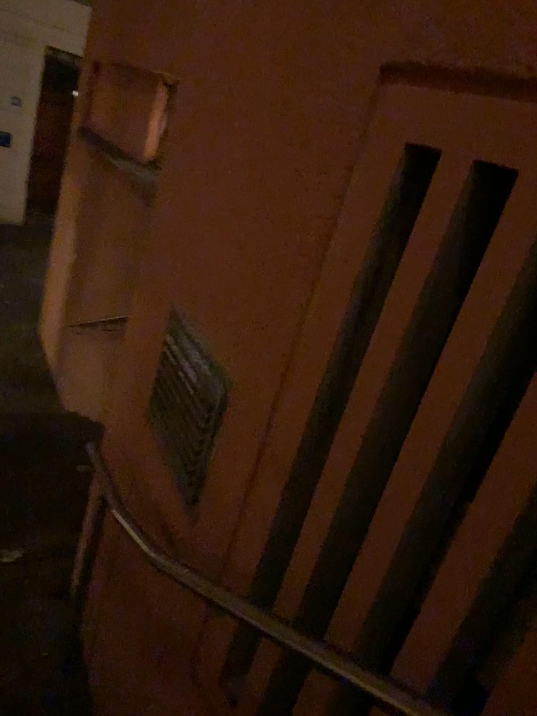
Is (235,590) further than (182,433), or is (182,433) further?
(182,433)

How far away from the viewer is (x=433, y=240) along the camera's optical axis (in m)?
0.86

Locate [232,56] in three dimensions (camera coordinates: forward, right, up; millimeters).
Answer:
(1521, -91, 755)

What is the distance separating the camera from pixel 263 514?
45.6 inches

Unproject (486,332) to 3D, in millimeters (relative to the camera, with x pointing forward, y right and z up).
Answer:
(783, 289, 23)

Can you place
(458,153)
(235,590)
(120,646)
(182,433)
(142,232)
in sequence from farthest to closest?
(142,232) → (120,646) → (182,433) → (235,590) → (458,153)

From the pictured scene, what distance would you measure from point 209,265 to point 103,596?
1321 millimetres

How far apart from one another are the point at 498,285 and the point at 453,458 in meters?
0.26

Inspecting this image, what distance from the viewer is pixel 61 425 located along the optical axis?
3.78 metres

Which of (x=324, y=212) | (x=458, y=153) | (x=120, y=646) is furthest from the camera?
(x=120, y=646)

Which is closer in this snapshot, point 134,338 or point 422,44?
point 422,44

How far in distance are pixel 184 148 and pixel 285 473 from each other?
1.17 m

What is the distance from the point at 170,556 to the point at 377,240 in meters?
1.01

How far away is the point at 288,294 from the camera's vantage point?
114 cm

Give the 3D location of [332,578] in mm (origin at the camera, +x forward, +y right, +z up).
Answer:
(1089, 120, -420)

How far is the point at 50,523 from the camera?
9.35ft

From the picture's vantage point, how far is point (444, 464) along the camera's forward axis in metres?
0.86

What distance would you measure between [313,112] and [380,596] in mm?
861

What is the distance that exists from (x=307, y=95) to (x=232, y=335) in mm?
518

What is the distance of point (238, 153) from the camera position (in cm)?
143

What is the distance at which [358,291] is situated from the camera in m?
1.00

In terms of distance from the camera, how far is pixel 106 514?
2.28 meters

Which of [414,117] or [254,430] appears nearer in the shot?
[414,117]
